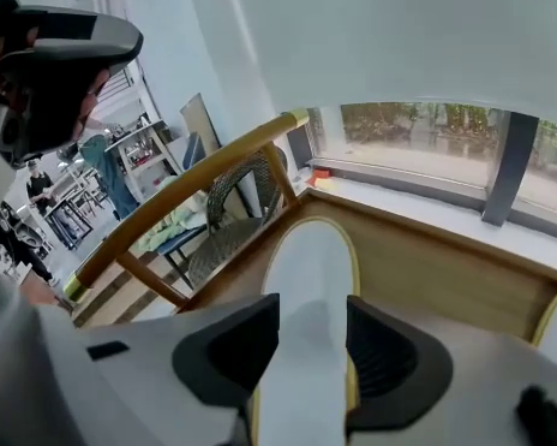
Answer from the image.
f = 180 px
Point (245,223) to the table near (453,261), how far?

823 millimeters

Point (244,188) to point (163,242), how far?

549 millimeters

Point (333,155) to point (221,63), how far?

732 millimeters

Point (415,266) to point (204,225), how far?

878 millimeters

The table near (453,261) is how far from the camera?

131 millimeters

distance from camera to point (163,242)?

858 millimeters

